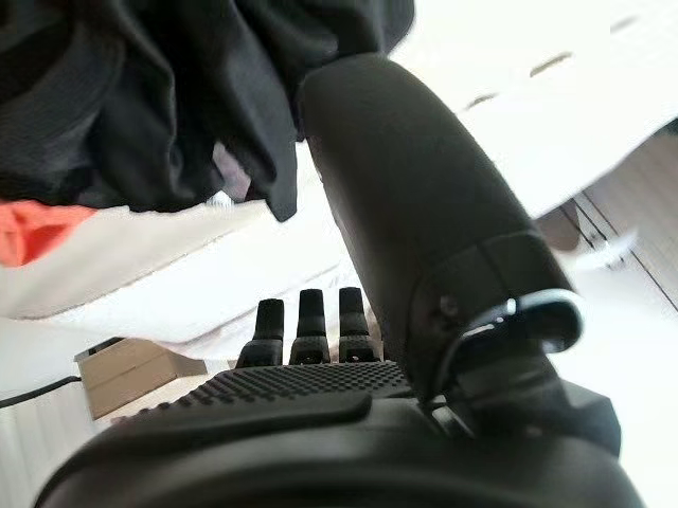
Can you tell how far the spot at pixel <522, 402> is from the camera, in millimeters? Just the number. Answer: 47
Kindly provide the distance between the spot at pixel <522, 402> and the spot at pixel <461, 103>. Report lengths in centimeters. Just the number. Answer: 45.5
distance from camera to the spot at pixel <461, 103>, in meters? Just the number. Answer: 0.424
